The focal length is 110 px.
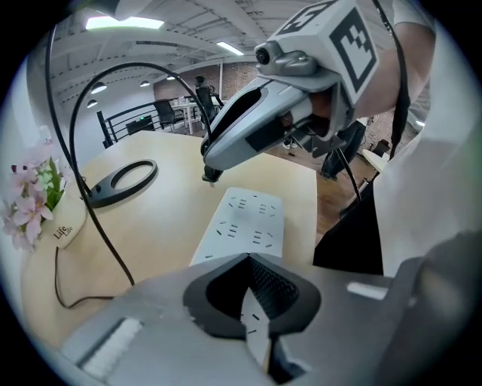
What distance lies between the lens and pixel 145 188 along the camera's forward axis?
0.696 ft

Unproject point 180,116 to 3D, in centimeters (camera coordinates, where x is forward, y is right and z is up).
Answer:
(210.7, -142.7, 178.8)

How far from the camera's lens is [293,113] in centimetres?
7.1

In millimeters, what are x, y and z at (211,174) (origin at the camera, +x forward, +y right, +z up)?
(120, -34, 22)

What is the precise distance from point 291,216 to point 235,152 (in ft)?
0.536

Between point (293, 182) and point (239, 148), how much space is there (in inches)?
8.75

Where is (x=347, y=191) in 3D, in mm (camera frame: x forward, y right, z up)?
(1481, 1700, 58)

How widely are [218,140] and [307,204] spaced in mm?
215

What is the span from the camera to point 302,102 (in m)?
0.063

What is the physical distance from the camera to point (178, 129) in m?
2.614

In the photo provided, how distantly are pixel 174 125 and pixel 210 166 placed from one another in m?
3.573

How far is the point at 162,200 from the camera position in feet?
0.646

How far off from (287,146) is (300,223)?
8.254ft

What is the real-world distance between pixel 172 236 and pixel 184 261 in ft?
0.149

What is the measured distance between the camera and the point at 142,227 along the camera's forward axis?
15.4cm

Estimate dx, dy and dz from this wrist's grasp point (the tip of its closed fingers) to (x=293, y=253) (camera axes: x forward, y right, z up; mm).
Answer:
(42, 68, -35)

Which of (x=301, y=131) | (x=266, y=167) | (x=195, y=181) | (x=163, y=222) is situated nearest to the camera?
(x=301, y=131)

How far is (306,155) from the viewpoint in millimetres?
2080

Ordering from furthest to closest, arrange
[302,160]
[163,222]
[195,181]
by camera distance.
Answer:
[302,160]
[195,181]
[163,222]

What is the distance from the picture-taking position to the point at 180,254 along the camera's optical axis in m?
0.136

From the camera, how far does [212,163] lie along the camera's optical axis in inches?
3.72

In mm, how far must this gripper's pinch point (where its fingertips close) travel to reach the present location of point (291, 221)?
111

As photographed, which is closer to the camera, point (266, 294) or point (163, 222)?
point (266, 294)

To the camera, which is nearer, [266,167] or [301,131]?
[301,131]

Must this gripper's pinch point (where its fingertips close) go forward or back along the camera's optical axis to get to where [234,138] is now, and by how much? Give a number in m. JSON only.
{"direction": "back", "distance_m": 0.031}

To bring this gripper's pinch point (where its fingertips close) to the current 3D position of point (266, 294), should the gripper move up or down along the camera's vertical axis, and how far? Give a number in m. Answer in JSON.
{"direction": "down", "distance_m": 0.019}

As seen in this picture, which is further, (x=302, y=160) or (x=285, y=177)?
(x=302, y=160)
